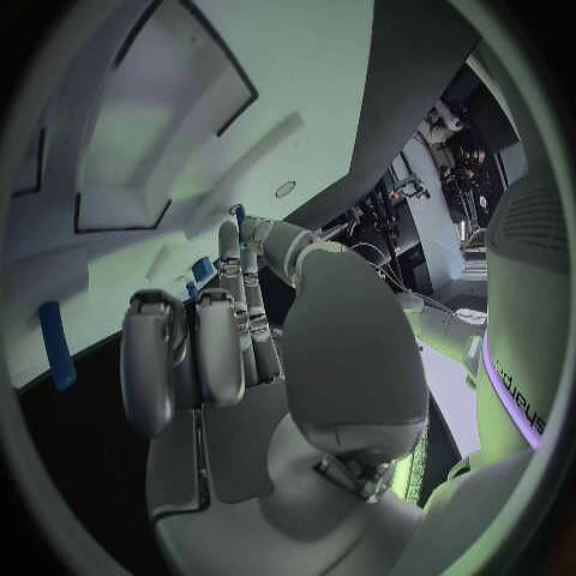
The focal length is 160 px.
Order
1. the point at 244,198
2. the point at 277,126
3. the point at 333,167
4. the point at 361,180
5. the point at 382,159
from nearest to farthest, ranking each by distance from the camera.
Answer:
the point at 277,126, the point at 244,198, the point at 333,167, the point at 382,159, the point at 361,180

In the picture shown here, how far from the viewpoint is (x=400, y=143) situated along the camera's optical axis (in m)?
0.184

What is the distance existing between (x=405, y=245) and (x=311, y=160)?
5.143 feet

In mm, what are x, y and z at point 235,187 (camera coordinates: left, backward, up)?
(34, -103, 56)

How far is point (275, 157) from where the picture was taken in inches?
3.85

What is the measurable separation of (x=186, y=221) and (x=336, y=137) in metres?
0.136

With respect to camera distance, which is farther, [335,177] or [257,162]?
[335,177]

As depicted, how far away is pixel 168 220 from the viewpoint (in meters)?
0.089

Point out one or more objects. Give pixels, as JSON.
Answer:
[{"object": "board", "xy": [145, 119]}, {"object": "blue peg", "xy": [53, 345]}]

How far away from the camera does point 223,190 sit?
0.098 meters

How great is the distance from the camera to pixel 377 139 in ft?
0.491

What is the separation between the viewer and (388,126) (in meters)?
0.127

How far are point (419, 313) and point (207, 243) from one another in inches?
20.81

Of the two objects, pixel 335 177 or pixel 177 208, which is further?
pixel 335 177

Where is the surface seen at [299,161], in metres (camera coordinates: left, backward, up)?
(-0.013, -0.120, 0.085)

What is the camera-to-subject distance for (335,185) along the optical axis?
238mm

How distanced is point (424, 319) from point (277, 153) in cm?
50.4

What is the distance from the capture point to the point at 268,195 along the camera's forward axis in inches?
5.52
